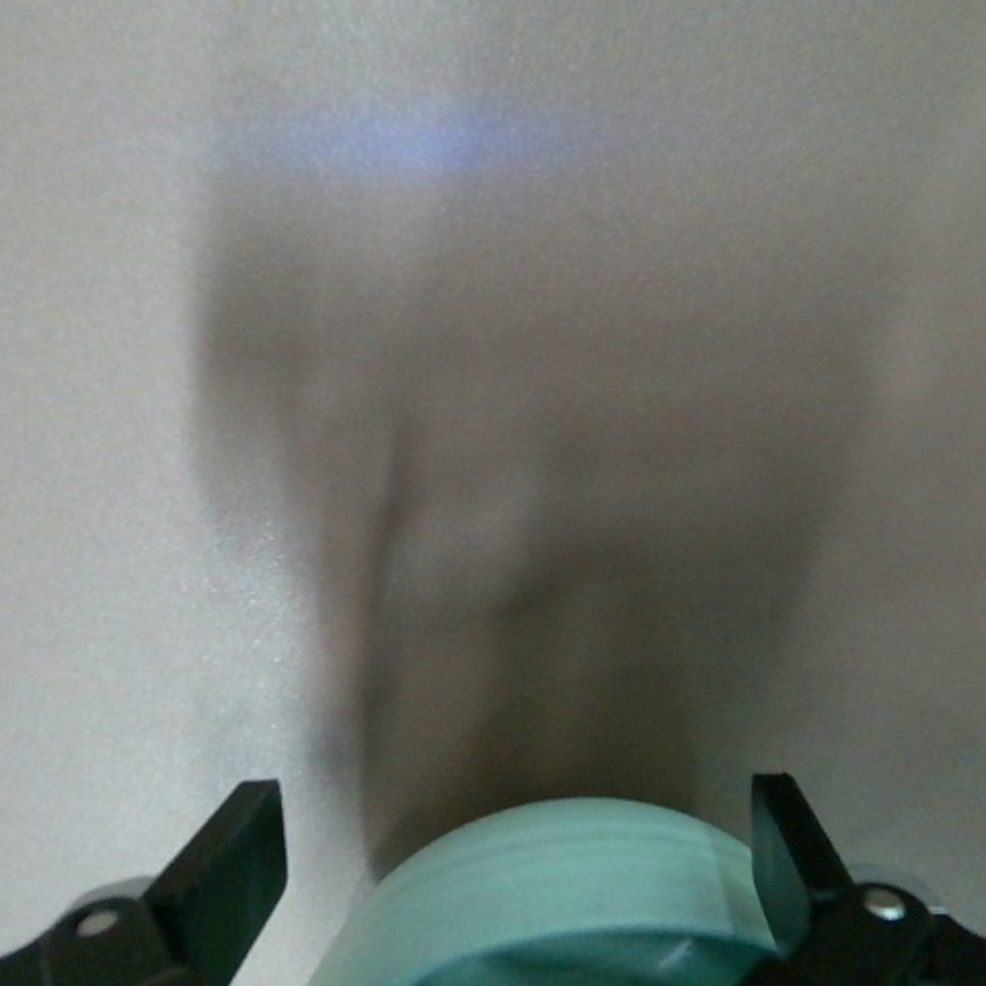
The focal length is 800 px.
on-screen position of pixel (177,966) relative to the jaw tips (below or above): below
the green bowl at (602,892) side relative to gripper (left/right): right
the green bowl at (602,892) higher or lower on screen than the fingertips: lower
